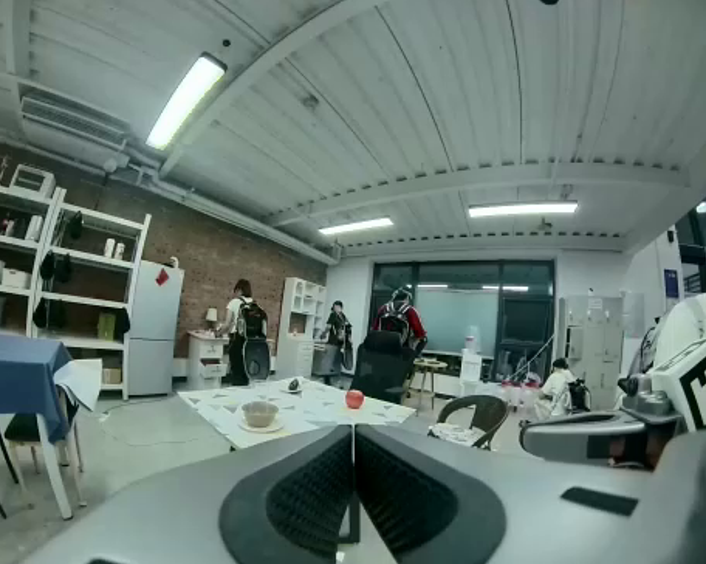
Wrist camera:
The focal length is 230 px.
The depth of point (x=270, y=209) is 3.83 m.
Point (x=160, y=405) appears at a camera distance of 1.84 m.
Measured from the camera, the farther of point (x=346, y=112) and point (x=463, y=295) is point (x=463, y=295).
